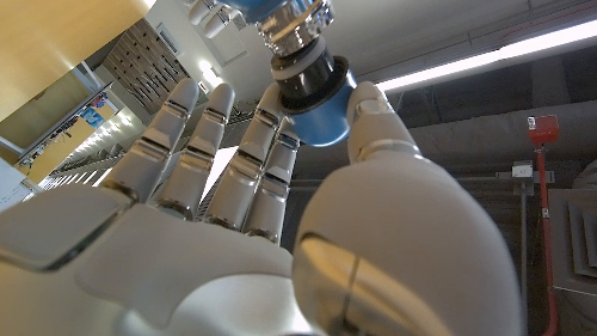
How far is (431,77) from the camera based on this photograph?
270.3 cm

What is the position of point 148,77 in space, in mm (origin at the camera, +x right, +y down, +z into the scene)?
(-3019, -1683, 4873)

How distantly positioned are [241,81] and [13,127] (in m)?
3.087

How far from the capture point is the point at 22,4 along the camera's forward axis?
379 millimetres

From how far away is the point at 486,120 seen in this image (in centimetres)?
248.5

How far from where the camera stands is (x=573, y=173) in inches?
83.87

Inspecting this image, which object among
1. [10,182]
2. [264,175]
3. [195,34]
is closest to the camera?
[264,175]

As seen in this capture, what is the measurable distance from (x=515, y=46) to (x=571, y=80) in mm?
1044

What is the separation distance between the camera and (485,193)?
250.2cm

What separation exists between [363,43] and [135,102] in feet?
15.184

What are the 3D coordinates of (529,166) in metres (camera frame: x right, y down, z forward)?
(1.605, -0.012, 2.146)

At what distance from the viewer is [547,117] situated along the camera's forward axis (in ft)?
5.652

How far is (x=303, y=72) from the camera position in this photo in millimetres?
123

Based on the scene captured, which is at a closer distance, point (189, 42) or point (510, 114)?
point (510, 114)

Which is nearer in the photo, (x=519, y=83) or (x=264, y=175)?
(x=264, y=175)

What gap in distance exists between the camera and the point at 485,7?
3299 millimetres

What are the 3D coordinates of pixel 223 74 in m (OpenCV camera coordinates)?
(-1.344, -1.527, 4.497)

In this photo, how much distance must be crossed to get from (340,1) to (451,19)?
4.330 ft

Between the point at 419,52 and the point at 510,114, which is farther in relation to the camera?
the point at 419,52

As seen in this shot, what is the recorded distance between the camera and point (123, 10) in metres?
0.836

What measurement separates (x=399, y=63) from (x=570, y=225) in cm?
294.5

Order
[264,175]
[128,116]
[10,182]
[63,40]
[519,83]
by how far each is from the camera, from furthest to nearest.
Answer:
[128,116] > [519,83] > [10,182] > [63,40] > [264,175]

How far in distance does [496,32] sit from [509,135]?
1741 millimetres
